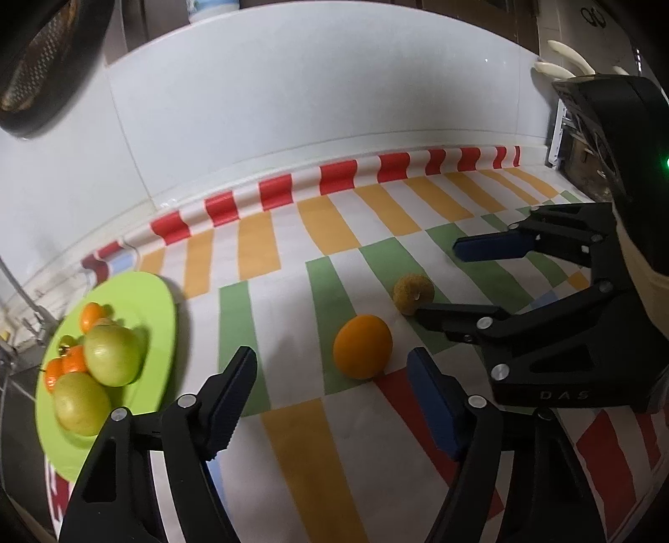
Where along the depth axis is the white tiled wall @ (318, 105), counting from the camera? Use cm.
Roughly 23.8 cm
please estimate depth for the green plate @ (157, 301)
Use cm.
Roughly 18.1 cm
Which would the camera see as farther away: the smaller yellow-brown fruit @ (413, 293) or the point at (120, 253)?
The point at (120, 253)
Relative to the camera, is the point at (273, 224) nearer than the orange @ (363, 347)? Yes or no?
No
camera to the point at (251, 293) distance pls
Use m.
Roughly 0.199 m
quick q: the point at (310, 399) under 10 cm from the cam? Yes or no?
No
